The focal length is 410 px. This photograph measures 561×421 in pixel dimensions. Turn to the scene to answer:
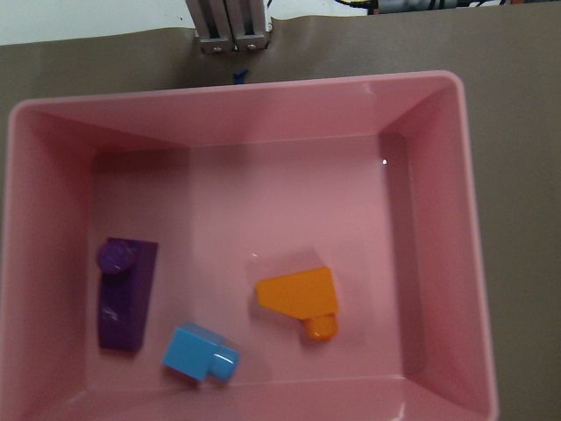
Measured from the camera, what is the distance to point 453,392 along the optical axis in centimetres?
29.7

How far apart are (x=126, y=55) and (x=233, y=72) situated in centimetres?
10.9

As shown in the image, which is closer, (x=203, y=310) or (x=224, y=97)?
(x=224, y=97)

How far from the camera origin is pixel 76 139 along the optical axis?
0.353 metres

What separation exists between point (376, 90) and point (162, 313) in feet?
0.860

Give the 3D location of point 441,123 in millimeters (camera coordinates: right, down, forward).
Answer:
(122, -66, 311)

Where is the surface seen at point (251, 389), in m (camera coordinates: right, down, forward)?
(-0.026, 0.155, 0.348)

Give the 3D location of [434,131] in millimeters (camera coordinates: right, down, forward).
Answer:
(122, -63, 325)

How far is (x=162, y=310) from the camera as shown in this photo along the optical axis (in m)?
0.366

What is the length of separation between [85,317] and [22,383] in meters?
0.087

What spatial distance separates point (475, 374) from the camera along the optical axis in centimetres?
27.0

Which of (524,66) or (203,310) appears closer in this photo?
(203,310)

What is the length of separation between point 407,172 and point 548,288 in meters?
0.161

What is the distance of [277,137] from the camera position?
0.379 m

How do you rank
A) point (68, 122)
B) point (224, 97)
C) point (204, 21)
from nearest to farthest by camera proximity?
point (224, 97)
point (68, 122)
point (204, 21)

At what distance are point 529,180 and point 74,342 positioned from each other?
16.97 inches

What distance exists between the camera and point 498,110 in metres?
0.385

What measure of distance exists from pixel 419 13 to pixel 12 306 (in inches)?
17.04

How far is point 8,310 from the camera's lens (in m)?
0.273

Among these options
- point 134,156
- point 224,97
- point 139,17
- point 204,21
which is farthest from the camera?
point 139,17

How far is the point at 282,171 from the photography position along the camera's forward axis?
1.251ft

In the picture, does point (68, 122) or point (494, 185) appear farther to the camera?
point (494, 185)

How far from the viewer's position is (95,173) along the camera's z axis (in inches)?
15.20
